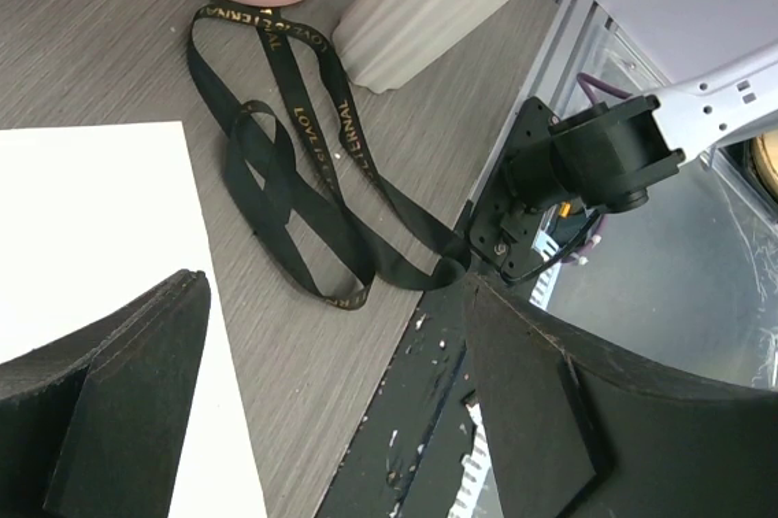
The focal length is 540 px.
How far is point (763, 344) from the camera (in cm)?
68.6
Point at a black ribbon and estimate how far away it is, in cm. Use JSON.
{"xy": [367, 255], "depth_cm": 43.5}
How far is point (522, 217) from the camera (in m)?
0.523
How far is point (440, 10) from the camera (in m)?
0.372
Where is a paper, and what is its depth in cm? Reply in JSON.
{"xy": [41, 228], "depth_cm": 33.6}
